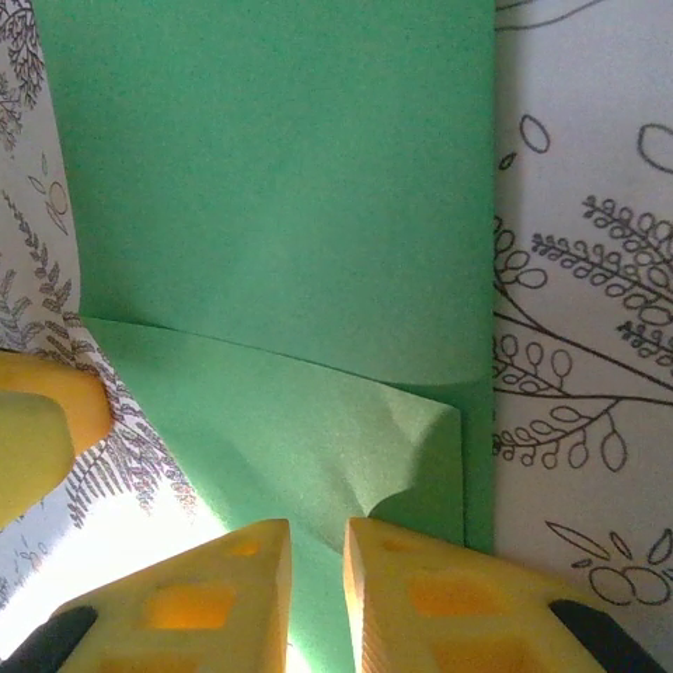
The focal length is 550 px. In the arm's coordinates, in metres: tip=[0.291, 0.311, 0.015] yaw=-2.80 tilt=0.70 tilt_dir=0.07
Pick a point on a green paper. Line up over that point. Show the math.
Green paper: pixel (275, 435)
Going straight down, the gripper lands at: (332, 536)
Offset right in the picture: about -0.012 m
Offset up in the picture: about 0.016 m
Picture right, in the arm's axes = (cos(yaw), sin(yaw)) = (cos(-2.80), sin(-2.80)) = (-0.942, -0.335)
Picture up, in the arm's axes = (-sin(yaw), cos(yaw)) = (0.335, -0.942)
Move = offset right * picture right + offset up * picture up = -0.012 * (-0.942, -0.335) + 0.016 * (0.335, -0.942) = (0.017, -0.011) m
New position = tip + move = (0.291, 0.311) + (0.017, -0.011) = (0.308, 0.300) m
Length of the move = sqrt(0.017^2 + (-0.011)^2) = 0.02025 m
Lined up to begin with (within 0.02 m)? 0.02025 >= 0.02, so no
